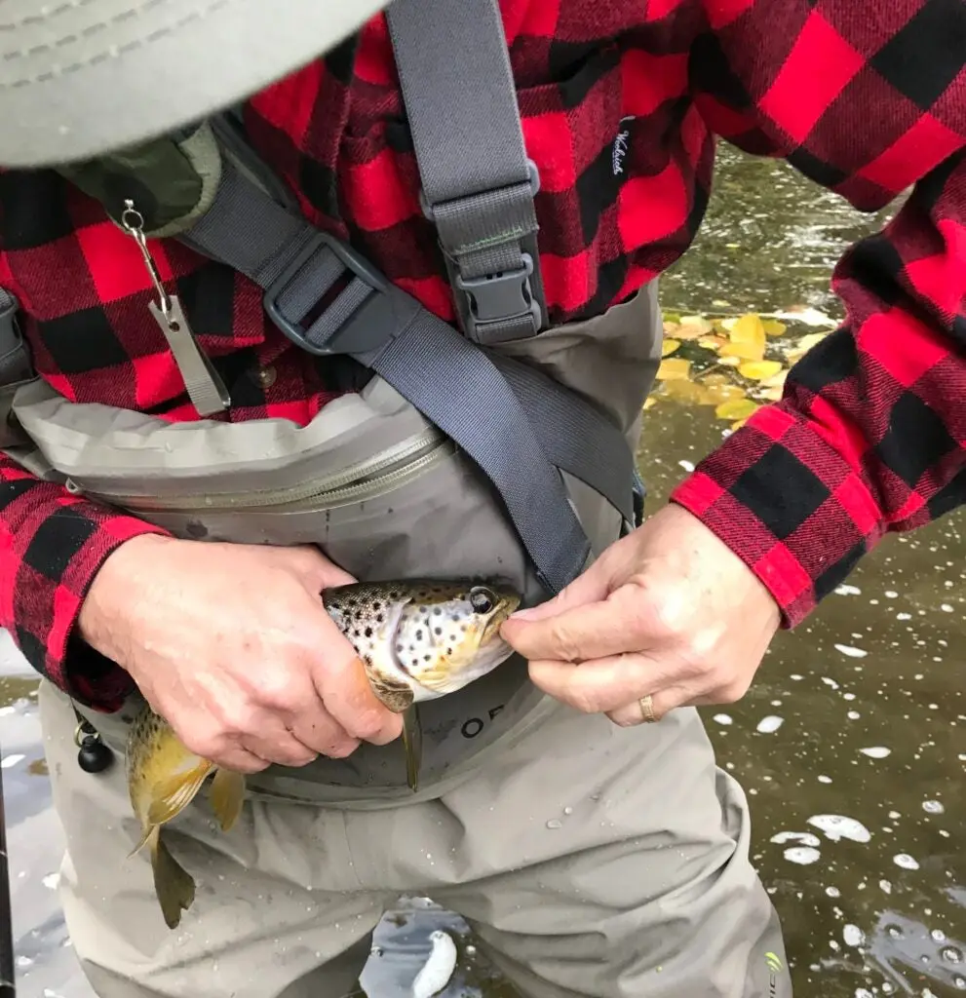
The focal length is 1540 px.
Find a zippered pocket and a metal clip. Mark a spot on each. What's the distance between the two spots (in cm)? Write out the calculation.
Zippered pocket: pixel (311, 489), depth ≈ 69.4 cm
Metal clip: pixel (178, 329), depth ≈ 68.6 cm
Offset in the image plane ≈ 9.2 cm
Depth offset = 69.4 - 68.6 = 0.8 cm
Distance = √(offset in the image plane² + depth offset²) = √(9.2² + 0.8²) = 9.2 cm
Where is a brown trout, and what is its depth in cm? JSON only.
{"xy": [396, 672], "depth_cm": 76.4}
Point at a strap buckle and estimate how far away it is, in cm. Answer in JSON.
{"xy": [348, 306], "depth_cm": 67.1}
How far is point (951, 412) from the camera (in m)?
0.640
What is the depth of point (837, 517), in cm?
66.0
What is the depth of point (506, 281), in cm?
65.3
